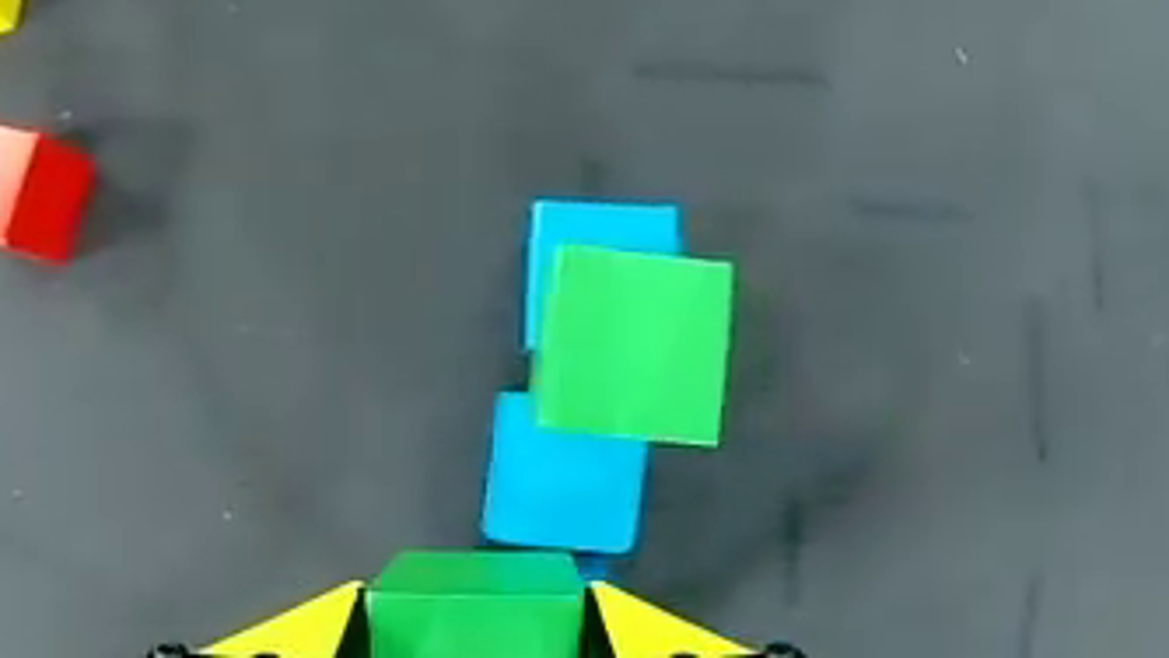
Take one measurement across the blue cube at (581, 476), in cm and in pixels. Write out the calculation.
Physical span ≈ 2.9 cm
Opposite edges: (492, 466), (641, 483)
Apparent span = √((641 − 492)² + (483 − 466)²) = 150 px
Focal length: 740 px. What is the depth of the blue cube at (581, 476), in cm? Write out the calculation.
Distance = focal length × physical span ÷ apparent span = 740 × 2.9 ÷ 150 = 14.3 cm
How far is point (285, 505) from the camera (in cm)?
16.9
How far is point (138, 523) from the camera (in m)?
0.169
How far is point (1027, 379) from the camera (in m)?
0.168
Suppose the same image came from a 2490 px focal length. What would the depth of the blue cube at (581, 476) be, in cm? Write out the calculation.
Distance = focal length × physical span ÷ apparent span = 2490 × 2.9 ÷ 150 = 48.1 cm
